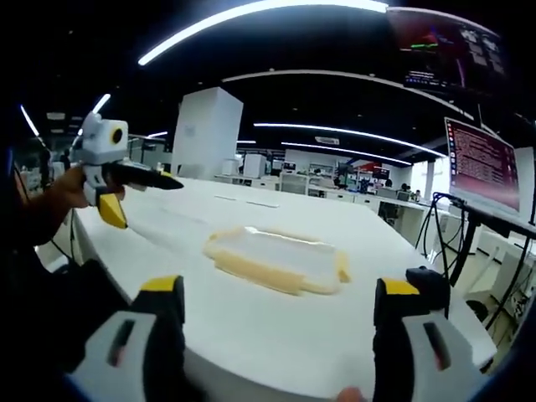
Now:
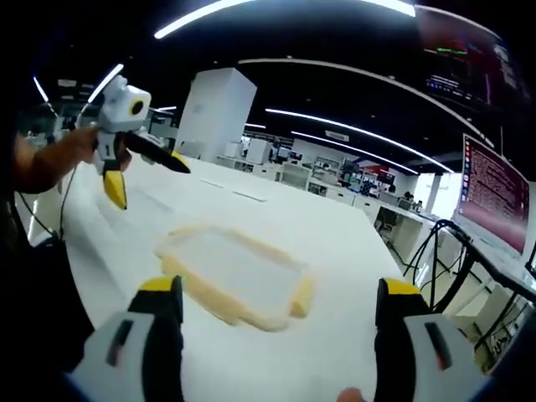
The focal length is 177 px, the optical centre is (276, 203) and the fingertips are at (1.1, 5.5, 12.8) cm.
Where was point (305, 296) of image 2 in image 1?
[346, 268]
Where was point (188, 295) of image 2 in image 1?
[248, 281]
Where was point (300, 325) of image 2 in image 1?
[347, 289]
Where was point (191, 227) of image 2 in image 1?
[230, 231]
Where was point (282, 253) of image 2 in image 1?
[315, 240]
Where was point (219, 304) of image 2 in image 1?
[280, 281]
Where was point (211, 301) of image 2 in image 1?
[274, 282]
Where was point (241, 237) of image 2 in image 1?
[277, 233]
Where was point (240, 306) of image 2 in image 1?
[299, 278]
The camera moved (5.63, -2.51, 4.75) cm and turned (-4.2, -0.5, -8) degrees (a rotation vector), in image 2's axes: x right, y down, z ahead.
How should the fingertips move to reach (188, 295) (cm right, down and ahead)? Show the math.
In image 1: (248, 281)
Lens distortion: too large to triangulate
Estimated depth: about 15.5 cm
Right of the camera: about -9.5 cm
Down from the camera: about 9.9 cm
Offset = (right, down, depth) - fingertips = (-9.5, 9.9, 15.5) - (1.1, 5.5, 12.8) = (-10.6, 4.4, 2.7) cm
Would closing now pinch that exact spot? no
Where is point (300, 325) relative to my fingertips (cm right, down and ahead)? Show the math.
In image 1: (347, 289)
Lens distortion: too large to triangulate
Estimated depth: about 15.7 cm
Right of the camera: about 2.6 cm
Down from the camera: about 13.2 cm
Offset = (right, down, depth) - fingertips = (2.6, 13.2, 15.7) - (1.1, 5.5, 12.8) = (1.5, 7.7, 2.9) cm
Would closing now pinch that exact spot? no
